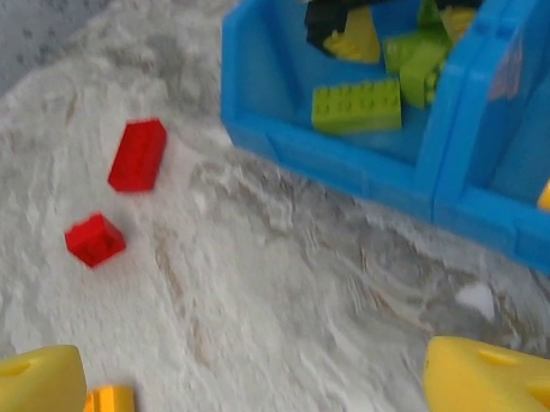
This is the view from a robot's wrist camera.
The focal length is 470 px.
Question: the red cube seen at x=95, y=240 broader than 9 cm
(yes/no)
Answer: No

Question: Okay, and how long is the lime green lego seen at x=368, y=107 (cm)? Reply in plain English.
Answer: Roughly 6.2 cm.

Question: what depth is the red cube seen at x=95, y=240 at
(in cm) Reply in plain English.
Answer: Close to 33.8 cm.

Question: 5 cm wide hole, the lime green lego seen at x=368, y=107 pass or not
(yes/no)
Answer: Yes

